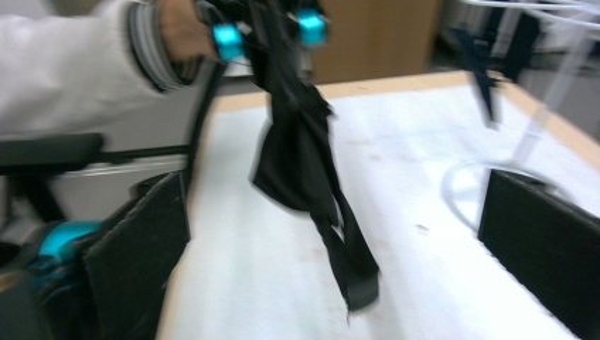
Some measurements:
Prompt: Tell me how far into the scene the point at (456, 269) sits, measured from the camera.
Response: about 11.6 inches

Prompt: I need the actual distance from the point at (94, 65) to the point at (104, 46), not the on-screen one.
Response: about 1.0 inches

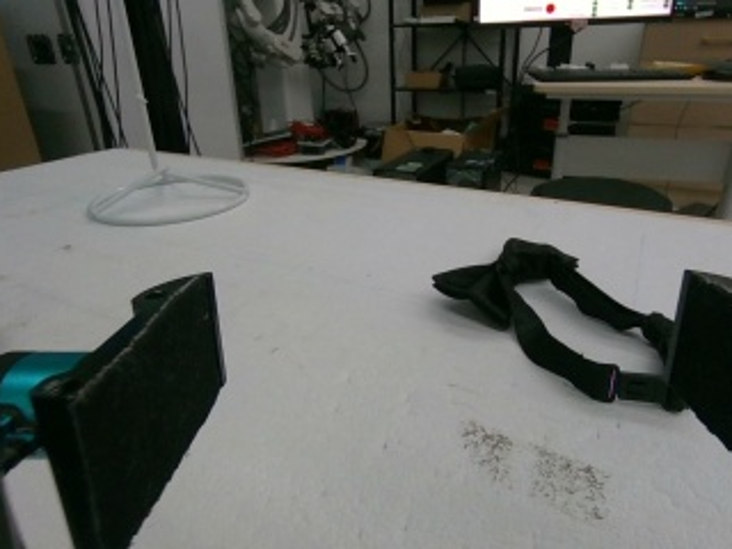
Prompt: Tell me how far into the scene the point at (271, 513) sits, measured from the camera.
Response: about 6.1 inches

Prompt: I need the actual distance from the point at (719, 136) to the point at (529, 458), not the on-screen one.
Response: about 90.8 inches

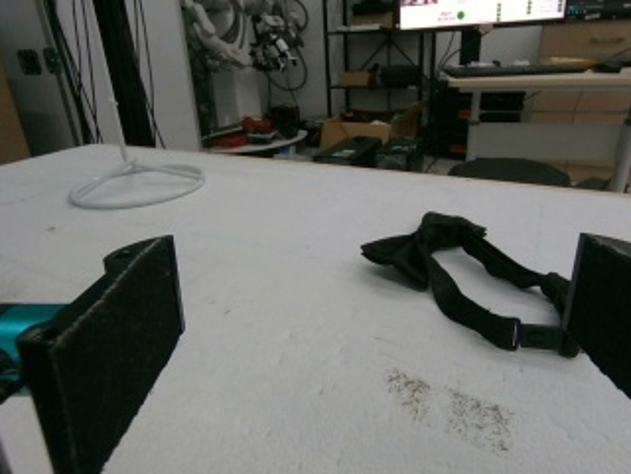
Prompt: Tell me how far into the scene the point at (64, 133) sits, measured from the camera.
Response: about 77.3 inches

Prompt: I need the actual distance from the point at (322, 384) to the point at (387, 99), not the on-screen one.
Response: about 120.7 inches

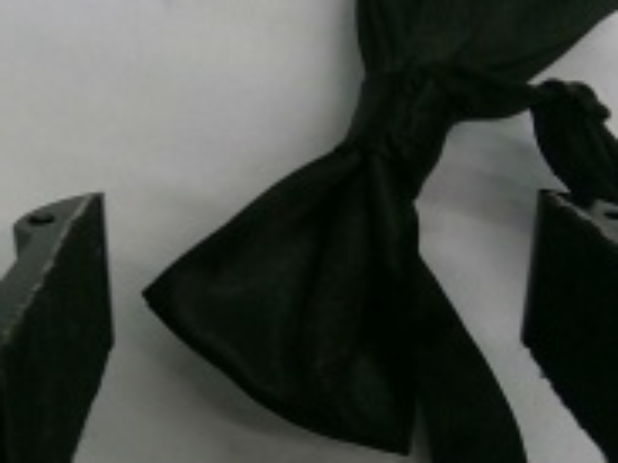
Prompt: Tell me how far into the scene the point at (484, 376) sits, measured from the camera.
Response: about 4.6 inches

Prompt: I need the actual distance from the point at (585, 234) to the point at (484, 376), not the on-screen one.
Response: about 1.4 inches

